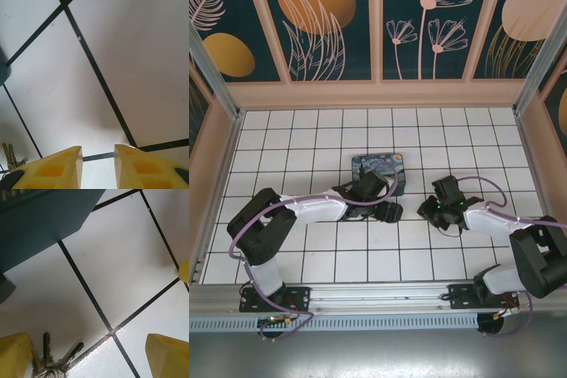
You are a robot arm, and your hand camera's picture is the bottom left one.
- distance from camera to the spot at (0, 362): 2.4 inches
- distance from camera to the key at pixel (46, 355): 4.4 inches
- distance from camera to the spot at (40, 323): 4.4 inches
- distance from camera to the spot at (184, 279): 5.2 inches
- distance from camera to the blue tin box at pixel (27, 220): 2.3 inches
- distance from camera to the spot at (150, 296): 6.0 inches
